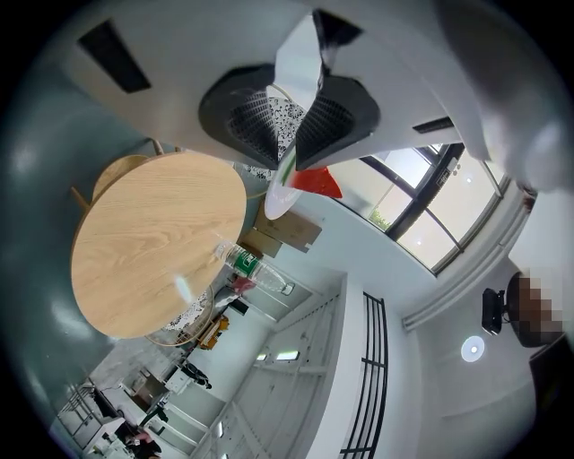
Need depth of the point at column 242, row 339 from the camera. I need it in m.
4.44 m.
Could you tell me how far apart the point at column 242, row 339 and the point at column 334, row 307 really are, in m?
4.05 m.
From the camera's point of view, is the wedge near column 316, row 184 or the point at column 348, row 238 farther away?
The point at column 348, row 238.
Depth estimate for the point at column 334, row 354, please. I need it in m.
1.51 m.
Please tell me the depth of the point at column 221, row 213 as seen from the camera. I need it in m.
0.39 m.
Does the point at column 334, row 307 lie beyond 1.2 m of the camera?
Yes.
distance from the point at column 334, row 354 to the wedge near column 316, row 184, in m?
2.34 m.
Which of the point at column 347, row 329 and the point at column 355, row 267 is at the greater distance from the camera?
The point at column 355, row 267.
